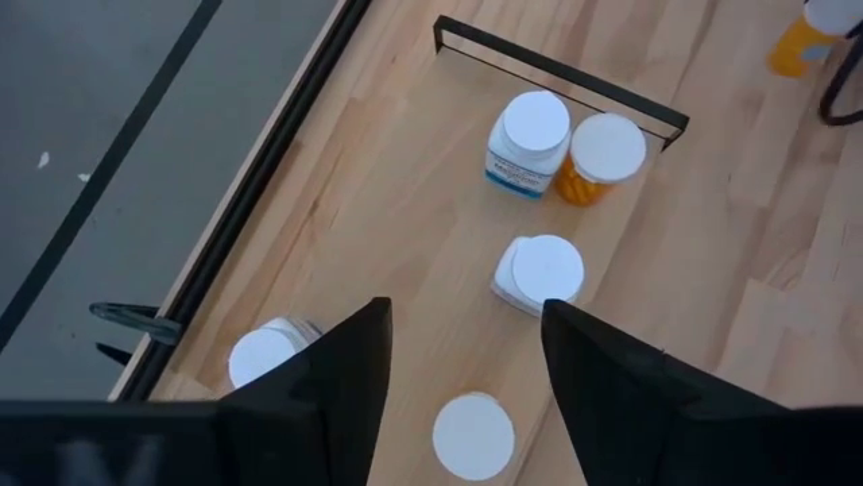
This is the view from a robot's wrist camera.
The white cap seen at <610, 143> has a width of 0.045m.
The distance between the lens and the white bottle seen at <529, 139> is 0.255m.
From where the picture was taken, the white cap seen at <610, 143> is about 0.269m away.
